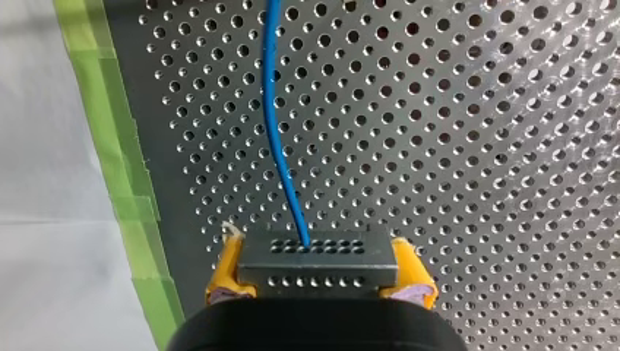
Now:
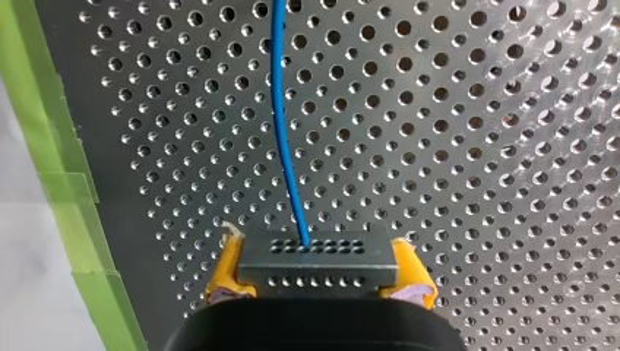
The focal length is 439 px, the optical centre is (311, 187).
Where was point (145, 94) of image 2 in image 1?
[205, 135]
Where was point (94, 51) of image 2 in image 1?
[165, 102]
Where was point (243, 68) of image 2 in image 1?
[285, 116]
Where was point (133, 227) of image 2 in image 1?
[187, 241]
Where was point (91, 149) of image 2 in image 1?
[157, 178]
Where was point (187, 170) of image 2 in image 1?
[236, 195]
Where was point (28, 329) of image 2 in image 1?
[90, 327]
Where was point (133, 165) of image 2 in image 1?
[191, 191]
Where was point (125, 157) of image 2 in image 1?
[184, 184]
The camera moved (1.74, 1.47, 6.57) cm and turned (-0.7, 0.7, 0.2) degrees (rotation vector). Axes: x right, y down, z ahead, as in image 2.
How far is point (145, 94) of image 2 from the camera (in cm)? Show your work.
In image 1: (205, 135)
Lens distortion: small
Without the rotation = (205, 135) rotated by (0.7, -0.7, -0.2) degrees = (199, 130)
Disparity in x = 199 - 145 = 54 px
Pixels from centre = 199 - 311 = -112 px
Depth = (focal length * move right - pixels from centre * move ahead) / disparity = (439 * 1.74 - (-112) * 6.57) / 54 = (763.86 - (-735.84)) / 54 = 1499.7 / 54 = 27.8 cm
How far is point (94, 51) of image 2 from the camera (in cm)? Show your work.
In image 1: (165, 102)
Lens distortion: small
Without the rotation = (165, 102) rotated by (0.7, -0.7, -0.2) degrees = (158, 97)
Disparity in x = 158 - 94 = 64 px
Pixels from centre = 158 - 311 = -153 px
Depth = (focal length * move right - pixels from centre * move ahead) / disparity = (439 * 1.74 - (-153) * 6.57) / 64 = (763.86 - (-1005.21)) / 64 = 1769.07 / 64 = 27.6 cm
